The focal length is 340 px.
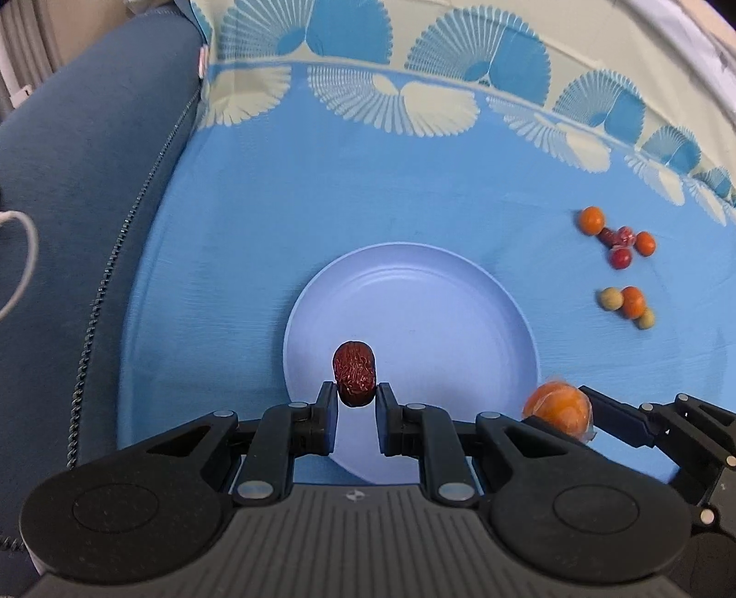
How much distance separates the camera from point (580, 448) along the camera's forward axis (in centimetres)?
6.8

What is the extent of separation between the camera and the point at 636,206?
0.430 metres

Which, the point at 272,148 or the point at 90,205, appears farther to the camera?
the point at 272,148

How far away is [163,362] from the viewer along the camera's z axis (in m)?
0.234

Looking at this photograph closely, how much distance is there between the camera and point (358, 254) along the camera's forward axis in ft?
0.921

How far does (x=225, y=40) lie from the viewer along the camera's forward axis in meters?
0.366

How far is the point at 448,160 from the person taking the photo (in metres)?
0.402

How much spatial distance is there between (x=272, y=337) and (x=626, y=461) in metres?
0.361

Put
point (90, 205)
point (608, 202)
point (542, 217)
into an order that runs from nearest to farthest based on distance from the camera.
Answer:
point (90, 205)
point (542, 217)
point (608, 202)

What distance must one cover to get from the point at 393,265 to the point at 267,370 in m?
0.137

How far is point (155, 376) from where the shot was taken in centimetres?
22.6

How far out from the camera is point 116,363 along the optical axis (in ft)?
0.703

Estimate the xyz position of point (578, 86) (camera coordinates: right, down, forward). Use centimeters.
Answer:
(42.5, -42.6, 45.5)

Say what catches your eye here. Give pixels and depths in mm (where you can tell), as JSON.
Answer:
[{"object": "orange", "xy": [559, 410], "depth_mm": 146}, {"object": "white cable", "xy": [32, 247]}, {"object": "pale blue plate", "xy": [437, 322], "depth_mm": 279}, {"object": "wrinkled red date", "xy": [354, 378], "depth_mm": 150}, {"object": "dark blue cushion", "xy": [69, 230], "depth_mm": 174}]

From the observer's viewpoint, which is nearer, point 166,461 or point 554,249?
point 166,461

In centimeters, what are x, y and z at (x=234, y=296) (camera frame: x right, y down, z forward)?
(-10.5, -0.9, 27.5)

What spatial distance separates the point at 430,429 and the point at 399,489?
3.0 cm

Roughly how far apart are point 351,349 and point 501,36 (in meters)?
0.583
